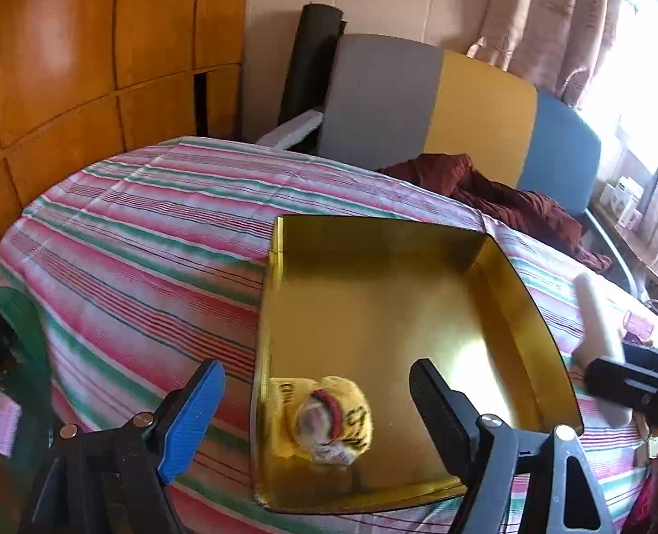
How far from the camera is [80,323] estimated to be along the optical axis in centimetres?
21.9

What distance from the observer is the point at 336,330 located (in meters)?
0.266

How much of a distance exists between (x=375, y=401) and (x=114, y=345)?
25.0 cm

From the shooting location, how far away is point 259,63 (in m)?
1.090

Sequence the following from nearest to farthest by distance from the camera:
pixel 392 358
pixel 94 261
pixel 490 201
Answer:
pixel 392 358 → pixel 94 261 → pixel 490 201

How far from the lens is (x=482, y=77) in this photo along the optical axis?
0.737 m

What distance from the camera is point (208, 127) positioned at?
101.7 cm

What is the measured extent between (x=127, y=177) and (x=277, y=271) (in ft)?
1.429

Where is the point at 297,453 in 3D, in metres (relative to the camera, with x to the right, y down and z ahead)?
(-0.018, 0.113, 0.147)

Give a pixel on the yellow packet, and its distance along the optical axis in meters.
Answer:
(323, 416), 0.150 meters

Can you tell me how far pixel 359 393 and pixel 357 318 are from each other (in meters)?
0.107

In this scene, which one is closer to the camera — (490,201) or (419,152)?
(490,201)

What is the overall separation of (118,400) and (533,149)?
1237 millimetres

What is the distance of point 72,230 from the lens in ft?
1.071

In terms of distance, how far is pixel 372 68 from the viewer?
831 mm

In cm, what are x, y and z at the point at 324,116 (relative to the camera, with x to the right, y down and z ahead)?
(-1.1, -55.4, 95.2)

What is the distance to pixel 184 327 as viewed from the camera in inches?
9.63

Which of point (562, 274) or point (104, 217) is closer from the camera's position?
point (104, 217)
